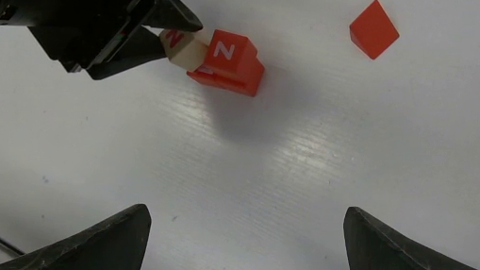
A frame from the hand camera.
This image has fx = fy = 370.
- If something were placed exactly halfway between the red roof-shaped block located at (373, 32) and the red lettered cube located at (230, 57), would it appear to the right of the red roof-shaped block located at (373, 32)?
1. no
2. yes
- 1. no
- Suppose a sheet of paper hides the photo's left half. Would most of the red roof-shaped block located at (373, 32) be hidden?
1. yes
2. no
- 2. no
